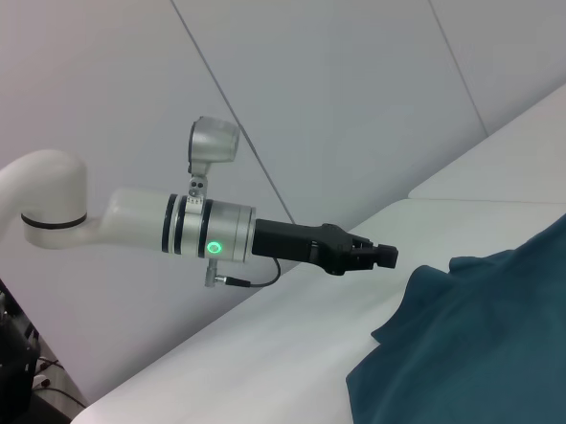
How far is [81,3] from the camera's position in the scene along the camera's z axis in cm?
77.5

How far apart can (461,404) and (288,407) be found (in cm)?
18.7

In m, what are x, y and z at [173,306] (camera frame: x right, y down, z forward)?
(-0.165, 0.144, 0.884)

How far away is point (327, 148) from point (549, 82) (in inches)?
18.17

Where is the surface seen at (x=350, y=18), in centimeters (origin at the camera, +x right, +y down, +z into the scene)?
(10.8, -30.6, 92.1)

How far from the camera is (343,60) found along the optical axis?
0.927 metres

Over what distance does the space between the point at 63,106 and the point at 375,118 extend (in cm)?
47.9

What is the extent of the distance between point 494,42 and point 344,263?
2.088ft

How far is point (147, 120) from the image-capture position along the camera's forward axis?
2.715 ft

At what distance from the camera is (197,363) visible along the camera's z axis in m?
0.766

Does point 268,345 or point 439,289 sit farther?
point 268,345

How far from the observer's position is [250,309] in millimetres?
849

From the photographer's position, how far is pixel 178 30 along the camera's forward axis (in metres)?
0.824

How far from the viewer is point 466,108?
1.023 metres

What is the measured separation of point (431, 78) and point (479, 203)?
31.3cm

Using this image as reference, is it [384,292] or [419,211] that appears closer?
[384,292]

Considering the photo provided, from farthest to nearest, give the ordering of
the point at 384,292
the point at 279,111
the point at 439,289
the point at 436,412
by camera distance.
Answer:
1. the point at 279,111
2. the point at 384,292
3. the point at 439,289
4. the point at 436,412

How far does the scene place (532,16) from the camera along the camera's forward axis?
1040mm

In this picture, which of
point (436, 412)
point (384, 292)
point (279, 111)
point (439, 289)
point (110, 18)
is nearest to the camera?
point (436, 412)

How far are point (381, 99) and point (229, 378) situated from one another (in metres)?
0.526

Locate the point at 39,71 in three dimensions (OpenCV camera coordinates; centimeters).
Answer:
(-31.6, -18.3, 77.0)

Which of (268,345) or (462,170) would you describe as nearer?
(268,345)

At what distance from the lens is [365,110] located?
95.3 cm
